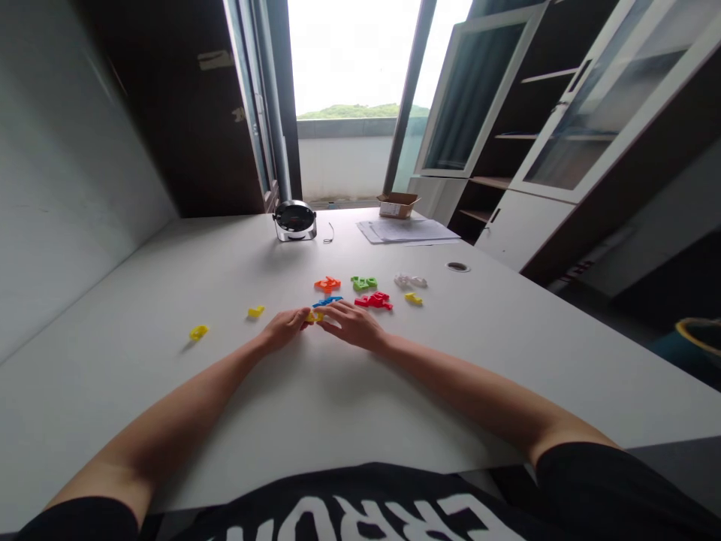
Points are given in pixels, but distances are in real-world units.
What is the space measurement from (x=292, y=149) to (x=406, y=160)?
3.790 feet

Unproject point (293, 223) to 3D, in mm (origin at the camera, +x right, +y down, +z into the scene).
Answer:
(-236, -221, 800)

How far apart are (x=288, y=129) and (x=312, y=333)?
1.996 metres

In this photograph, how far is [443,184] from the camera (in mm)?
2052

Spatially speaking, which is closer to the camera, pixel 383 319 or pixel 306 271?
pixel 383 319

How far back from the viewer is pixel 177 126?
790 millimetres

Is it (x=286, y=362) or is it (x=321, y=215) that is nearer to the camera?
(x=286, y=362)

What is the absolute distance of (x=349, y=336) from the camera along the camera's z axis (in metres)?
0.427

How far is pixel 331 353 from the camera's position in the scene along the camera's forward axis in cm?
44.4

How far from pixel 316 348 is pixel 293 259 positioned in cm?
41.4

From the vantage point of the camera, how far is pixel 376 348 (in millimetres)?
420

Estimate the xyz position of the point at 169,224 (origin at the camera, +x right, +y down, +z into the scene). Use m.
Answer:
(-0.897, -0.288, 0.954)

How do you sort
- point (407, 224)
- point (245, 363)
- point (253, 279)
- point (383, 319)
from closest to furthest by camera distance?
point (245, 363) < point (383, 319) < point (253, 279) < point (407, 224)

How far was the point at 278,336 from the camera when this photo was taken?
1.319ft

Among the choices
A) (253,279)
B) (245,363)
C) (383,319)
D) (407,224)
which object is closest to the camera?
(245,363)

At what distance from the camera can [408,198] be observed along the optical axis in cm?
109.1

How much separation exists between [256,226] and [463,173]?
1.762 m

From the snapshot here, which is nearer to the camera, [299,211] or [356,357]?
[356,357]

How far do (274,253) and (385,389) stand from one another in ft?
1.988

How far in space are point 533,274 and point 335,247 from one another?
5.138 ft

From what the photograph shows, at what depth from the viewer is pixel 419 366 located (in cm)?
38.9

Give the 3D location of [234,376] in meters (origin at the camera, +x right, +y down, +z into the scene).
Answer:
(-0.196, 0.220, 0.337)

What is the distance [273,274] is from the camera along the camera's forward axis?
25.84 inches
